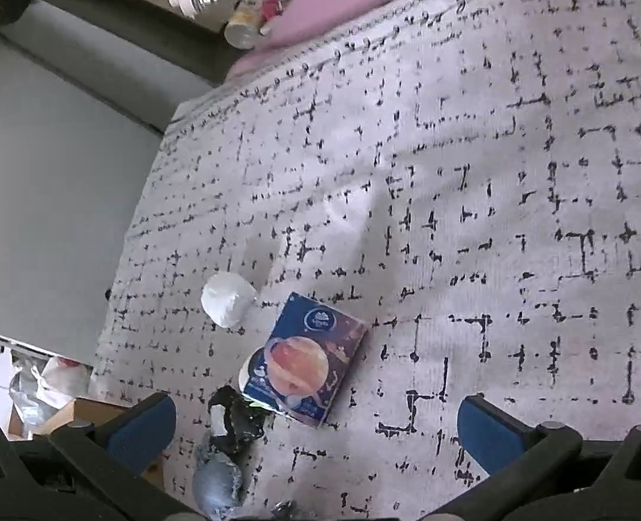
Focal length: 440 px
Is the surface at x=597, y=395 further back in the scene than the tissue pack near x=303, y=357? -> No.
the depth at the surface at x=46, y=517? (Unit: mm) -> 48 mm.
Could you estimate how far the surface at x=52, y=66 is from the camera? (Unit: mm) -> 1267 mm.
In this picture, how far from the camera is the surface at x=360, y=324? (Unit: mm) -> 265 mm.
